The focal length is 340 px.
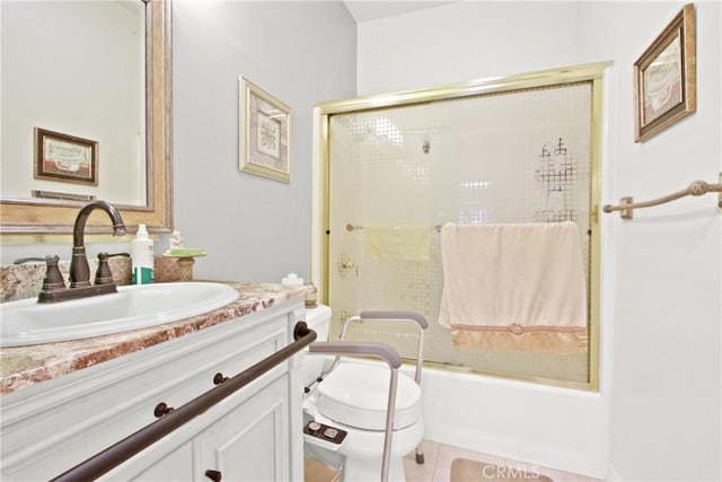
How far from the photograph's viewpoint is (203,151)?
1.21 meters

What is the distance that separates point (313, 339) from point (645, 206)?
1.13 m

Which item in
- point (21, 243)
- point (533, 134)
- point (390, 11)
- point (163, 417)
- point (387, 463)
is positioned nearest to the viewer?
point (163, 417)

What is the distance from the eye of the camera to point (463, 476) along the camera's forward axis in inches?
58.0

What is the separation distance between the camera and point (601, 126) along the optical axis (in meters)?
1.51

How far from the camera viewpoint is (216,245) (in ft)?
4.16

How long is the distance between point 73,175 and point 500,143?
1.72 m

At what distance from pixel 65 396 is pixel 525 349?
5.52 feet

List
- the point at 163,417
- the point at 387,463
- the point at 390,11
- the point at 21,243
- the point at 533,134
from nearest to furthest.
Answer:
the point at 163,417
the point at 21,243
the point at 387,463
the point at 533,134
the point at 390,11

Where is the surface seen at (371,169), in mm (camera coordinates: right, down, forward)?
(63, -420, 1985)

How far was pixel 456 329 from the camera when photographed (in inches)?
66.1

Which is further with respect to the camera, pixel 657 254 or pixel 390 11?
pixel 390 11

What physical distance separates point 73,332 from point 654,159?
156 cm

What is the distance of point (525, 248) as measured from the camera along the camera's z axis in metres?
1.59

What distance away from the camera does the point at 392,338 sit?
6.35ft

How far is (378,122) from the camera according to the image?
6.48 ft

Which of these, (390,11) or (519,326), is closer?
(519,326)

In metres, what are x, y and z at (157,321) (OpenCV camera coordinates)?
(-0.31, 0.12, 0.51)

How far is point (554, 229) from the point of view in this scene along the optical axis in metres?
1.56

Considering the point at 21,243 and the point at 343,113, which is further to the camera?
the point at 343,113

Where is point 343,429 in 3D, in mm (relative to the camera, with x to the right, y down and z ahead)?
(-63, 684, 1220)

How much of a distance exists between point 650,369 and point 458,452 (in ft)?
3.05

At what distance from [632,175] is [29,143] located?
186 cm
